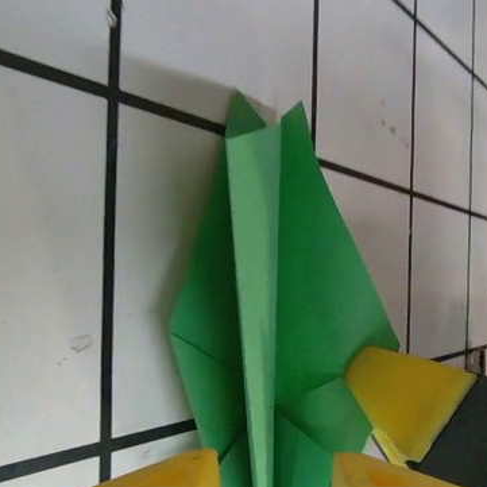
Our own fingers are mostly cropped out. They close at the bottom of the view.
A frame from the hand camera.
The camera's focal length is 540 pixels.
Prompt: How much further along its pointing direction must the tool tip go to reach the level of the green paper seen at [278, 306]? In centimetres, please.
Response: Roughly 10.2 centimetres.

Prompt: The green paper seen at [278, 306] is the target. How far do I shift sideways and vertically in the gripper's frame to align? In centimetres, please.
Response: Right 0.3 centimetres and down 2.2 centimetres.

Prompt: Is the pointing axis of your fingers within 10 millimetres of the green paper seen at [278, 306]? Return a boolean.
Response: false

